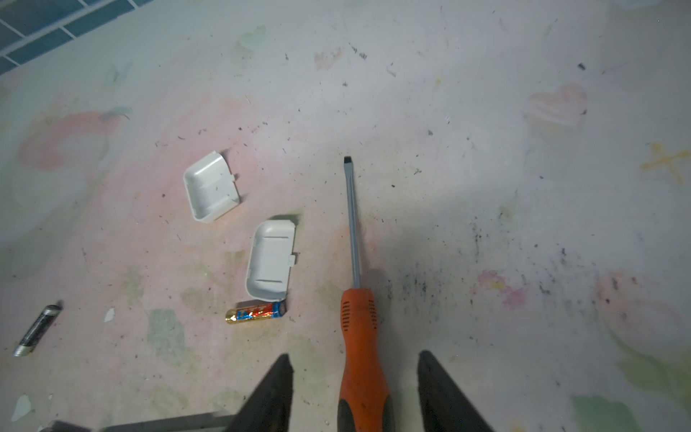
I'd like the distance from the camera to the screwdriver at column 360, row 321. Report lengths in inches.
It's roughly 5.7 inches from the lens.
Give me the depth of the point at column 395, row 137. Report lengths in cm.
Close to 19.5 centimeters.
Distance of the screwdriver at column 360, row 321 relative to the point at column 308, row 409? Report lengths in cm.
That's roughly 6.7 centimeters.
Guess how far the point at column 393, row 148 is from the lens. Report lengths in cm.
19.2 centimeters, roughly.
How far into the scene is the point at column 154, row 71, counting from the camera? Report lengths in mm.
The camera is 296 millimeters from the point at column 154, row 71.
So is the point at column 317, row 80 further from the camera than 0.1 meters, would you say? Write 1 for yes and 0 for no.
1
